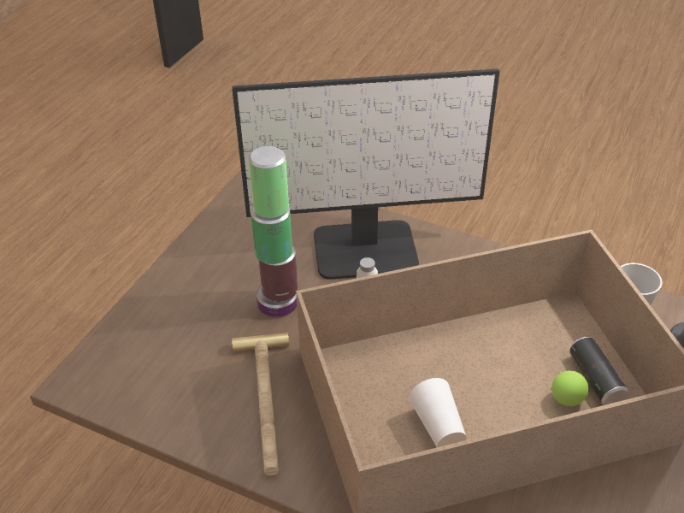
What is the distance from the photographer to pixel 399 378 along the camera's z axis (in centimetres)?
162.6

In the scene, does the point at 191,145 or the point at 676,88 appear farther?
the point at 676,88

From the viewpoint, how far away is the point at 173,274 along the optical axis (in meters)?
1.849

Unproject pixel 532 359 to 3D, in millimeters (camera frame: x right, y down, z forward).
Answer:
(369, 200, 1657)

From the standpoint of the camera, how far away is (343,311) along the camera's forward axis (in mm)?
1628

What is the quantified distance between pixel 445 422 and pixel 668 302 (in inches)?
24.17

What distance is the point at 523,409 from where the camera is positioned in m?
1.570

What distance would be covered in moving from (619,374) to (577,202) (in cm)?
169.9

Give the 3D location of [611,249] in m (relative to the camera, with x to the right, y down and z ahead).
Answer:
(0.959, -0.026, 3.036)

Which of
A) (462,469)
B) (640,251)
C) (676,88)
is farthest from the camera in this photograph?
(676,88)

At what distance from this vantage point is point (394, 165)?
1742 mm

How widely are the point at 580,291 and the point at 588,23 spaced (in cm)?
288.5

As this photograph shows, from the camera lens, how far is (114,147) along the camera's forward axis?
11.566 ft

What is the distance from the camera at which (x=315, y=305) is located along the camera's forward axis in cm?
159.6

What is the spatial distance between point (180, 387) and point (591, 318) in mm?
829

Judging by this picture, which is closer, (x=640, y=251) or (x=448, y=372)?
(x=448, y=372)

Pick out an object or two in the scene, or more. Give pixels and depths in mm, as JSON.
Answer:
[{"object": "can", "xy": [268, 181], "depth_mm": 1524}]

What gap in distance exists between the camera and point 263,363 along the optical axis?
1.627 meters
